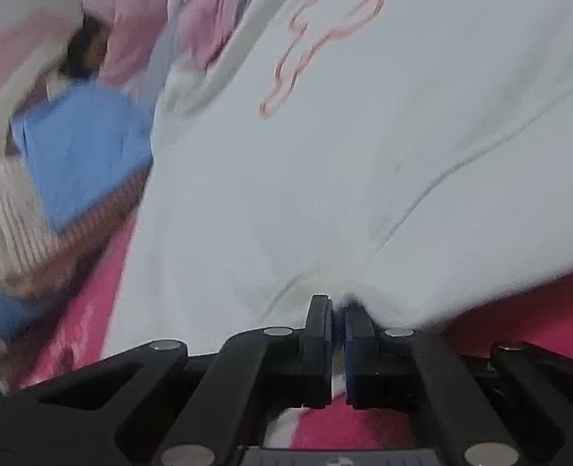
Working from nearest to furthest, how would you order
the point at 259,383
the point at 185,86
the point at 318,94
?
the point at 259,383 < the point at 318,94 < the point at 185,86

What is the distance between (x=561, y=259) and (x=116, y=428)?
9.5 centimetres

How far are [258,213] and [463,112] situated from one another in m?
0.145

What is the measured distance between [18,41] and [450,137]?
5.856ft

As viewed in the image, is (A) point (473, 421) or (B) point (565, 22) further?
(B) point (565, 22)

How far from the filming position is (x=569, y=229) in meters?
0.105

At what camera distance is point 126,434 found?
2.72 inches

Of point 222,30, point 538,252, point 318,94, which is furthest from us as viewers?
point 222,30

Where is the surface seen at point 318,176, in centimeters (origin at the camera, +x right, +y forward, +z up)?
(1.5, 24.8, 2.7)

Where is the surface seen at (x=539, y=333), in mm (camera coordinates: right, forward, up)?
(58, 109, -24)

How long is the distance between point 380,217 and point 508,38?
8.0 cm

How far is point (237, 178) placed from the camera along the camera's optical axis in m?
0.357

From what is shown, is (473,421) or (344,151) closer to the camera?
(473,421)

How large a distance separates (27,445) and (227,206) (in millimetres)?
282

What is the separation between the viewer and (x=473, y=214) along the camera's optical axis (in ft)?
0.419

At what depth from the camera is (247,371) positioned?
0.085m

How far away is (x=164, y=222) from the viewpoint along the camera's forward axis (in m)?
0.446

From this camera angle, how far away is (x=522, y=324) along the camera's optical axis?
4.33 inches

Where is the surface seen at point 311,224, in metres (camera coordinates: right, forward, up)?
(0.011, 0.228, 0.004)

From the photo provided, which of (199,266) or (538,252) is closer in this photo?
(538,252)

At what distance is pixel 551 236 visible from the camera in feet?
0.351

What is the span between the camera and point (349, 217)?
0.203m
